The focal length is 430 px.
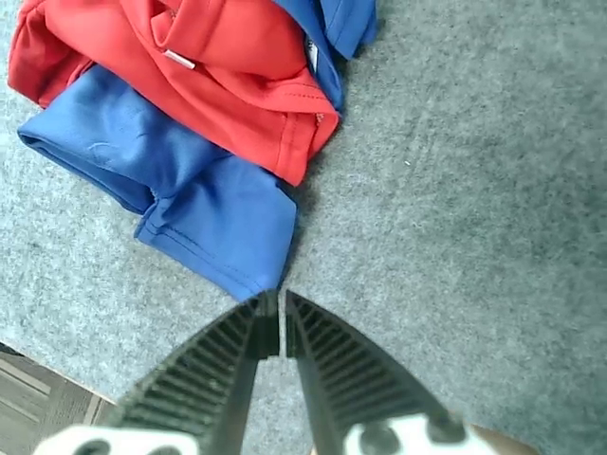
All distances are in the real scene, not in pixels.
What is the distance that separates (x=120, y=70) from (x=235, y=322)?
16.5cm

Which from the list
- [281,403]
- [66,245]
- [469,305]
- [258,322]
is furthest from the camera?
[66,245]

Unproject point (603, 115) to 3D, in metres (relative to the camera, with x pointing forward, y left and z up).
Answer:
(0.227, -0.160, 0.060)

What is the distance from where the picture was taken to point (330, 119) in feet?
0.795

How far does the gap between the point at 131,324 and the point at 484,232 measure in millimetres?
232

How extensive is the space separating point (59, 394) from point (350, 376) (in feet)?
4.138

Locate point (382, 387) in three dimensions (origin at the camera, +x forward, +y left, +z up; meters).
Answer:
(0.089, -0.017, -0.033)

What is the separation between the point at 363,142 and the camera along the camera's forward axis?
0.253m

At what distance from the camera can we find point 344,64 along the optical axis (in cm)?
25.4

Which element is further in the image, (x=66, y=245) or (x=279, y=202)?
(x=66, y=245)

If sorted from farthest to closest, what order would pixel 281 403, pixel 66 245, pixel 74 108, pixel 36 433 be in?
1. pixel 36 433
2. pixel 66 245
3. pixel 281 403
4. pixel 74 108

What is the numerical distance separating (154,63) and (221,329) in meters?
0.166

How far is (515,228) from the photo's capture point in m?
0.238

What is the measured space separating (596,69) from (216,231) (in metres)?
0.231

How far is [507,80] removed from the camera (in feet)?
0.774

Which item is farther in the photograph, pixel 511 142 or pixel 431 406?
pixel 511 142

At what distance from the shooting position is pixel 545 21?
9.08 inches

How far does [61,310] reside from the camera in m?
0.301

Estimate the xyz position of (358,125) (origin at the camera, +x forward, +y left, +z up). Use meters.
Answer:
(0.254, -0.034, 0.061)

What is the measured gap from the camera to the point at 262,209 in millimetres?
245

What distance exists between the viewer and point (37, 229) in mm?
304

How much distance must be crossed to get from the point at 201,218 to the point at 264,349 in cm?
16.5
